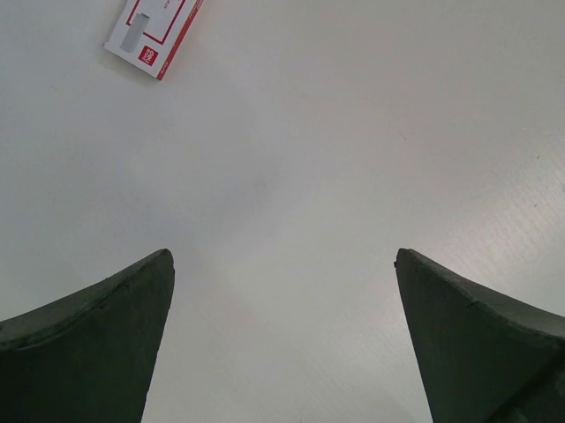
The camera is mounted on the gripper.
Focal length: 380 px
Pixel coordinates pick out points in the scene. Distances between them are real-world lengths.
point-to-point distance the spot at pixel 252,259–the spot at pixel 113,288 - 0.164 metres.
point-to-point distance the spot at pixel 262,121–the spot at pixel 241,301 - 0.125 metres.
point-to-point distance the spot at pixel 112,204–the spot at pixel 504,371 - 0.255 metres.
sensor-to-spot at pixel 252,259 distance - 0.264 metres.
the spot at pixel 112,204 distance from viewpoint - 0.268 metres.
